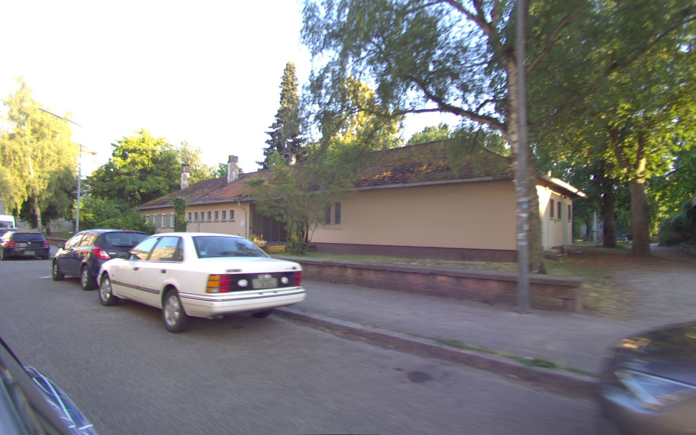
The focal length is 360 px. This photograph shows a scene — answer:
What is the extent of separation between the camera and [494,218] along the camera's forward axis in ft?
46.3

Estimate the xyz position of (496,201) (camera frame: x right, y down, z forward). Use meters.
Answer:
(5.99, -0.55, 14.08)

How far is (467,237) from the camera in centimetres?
1478

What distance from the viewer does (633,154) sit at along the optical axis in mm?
17257

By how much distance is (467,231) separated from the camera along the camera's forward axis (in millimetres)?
14791

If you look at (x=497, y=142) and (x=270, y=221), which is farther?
(x=270, y=221)

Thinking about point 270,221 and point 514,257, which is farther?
point 270,221

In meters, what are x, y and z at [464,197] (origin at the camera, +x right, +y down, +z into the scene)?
(5.02, -0.74, 14.90)

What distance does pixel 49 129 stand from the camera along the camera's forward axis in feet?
125

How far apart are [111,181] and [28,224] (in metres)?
13.4

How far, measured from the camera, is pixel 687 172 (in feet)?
126

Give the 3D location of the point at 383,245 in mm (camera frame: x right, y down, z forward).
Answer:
(1966, 1388, 17481)

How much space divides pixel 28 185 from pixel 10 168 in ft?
6.94

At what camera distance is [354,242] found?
18.7 meters

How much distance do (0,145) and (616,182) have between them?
5079cm

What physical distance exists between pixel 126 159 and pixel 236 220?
29393 millimetres

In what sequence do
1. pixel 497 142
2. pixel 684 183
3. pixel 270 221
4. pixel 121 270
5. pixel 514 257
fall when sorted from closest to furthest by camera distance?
1. pixel 121 270
2. pixel 497 142
3. pixel 514 257
4. pixel 270 221
5. pixel 684 183

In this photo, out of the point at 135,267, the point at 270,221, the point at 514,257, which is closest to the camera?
the point at 135,267

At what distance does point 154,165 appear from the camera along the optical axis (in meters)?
44.7

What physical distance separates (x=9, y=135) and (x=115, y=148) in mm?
9508

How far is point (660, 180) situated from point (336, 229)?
1863 cm

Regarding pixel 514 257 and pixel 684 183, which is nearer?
pixel 514 257

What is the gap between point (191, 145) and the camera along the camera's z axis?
63.2 m
